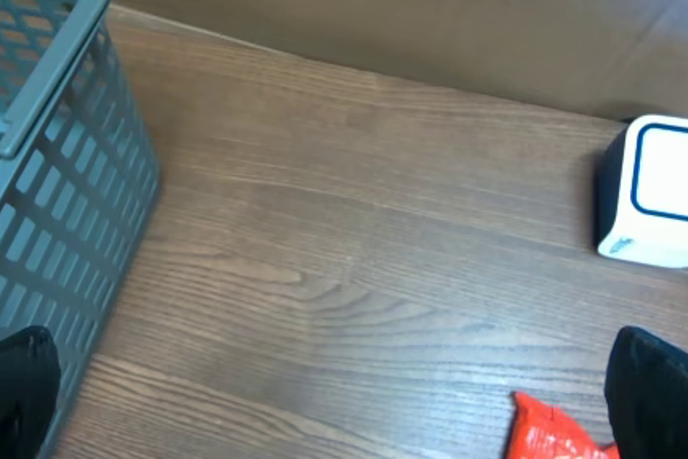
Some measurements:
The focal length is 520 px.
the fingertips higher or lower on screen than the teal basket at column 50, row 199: Lower
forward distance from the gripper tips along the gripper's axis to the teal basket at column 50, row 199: 22.2 cm
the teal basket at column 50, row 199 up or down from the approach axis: Down
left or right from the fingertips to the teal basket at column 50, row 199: Left
